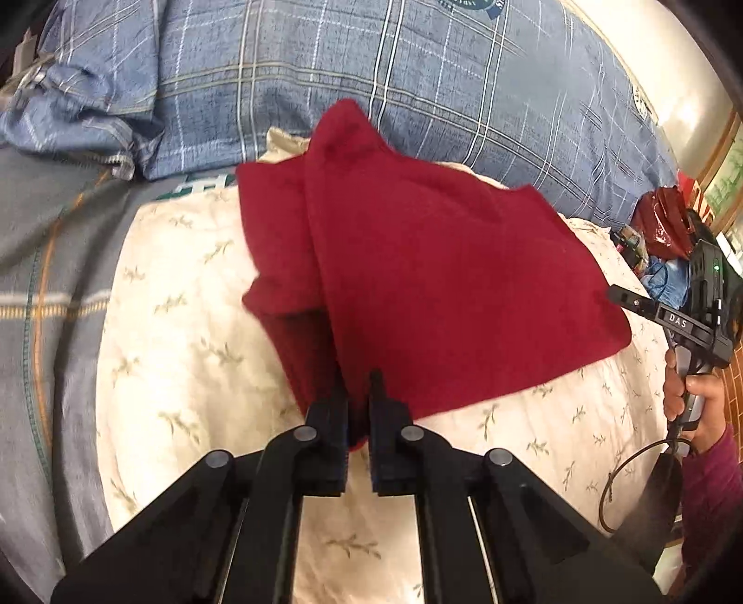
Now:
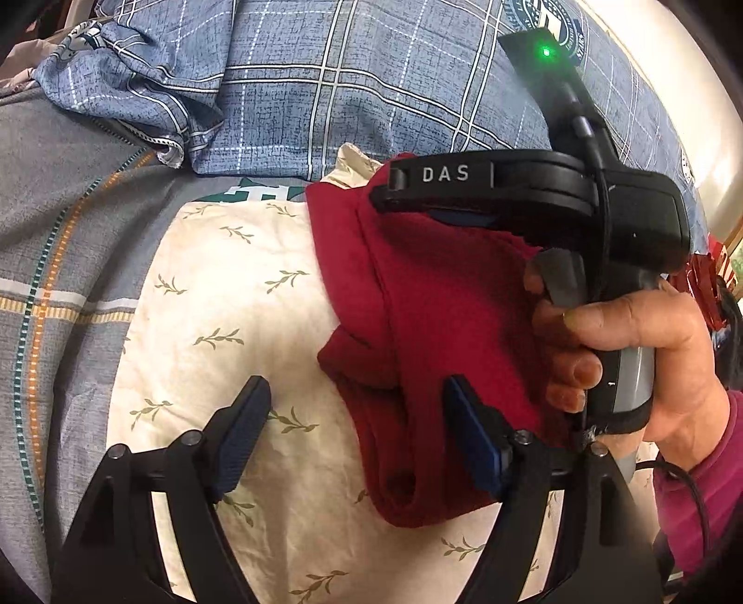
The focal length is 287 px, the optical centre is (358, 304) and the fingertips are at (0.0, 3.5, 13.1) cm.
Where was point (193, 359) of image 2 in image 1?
[153, 324]
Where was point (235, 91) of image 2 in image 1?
[169, 103]
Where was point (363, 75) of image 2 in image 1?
[275, 66]
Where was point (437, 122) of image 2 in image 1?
[351, 93]
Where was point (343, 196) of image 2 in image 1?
[268, 172]
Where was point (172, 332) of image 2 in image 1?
[137, 308]
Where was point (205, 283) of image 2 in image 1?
[159, 266]
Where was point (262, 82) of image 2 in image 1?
[191, 90]
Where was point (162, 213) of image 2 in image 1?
[123, 219]
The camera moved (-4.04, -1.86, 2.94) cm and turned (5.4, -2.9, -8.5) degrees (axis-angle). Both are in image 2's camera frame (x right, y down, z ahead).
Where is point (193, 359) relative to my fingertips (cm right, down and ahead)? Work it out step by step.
Match in image 1: (153, 324)
Lens distortion: too large to triangulate
Depth ~ 11.7 cm
Right of the camera ~ -7.8 cm
Down from the camera ~ 2.6 cm
Offset = (right, down, depth) - fingertips = (-7.8, 2.6, 11.7) - (0.0, 3.5, 13.1) = (-7.8, -0.9, -1.4) cm
Would closing now pinch that exact spot? no
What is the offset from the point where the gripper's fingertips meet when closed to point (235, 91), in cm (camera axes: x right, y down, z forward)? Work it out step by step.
Match in image 1: (169, 103)
Lens distortion: too large to triangulate
Depth ~ 19.5 cm
Right of the camera ~ -11.6 cm
Down from the camera ~ -20.0 cm
Offset = (right, down, depth) - fingertips = (-11.6, -20.0, 19.5) - (0.0, 3.5, 13.1) = (-11.6, -23.5, 6.4) cm
Would closing now pinch that exact spot? no
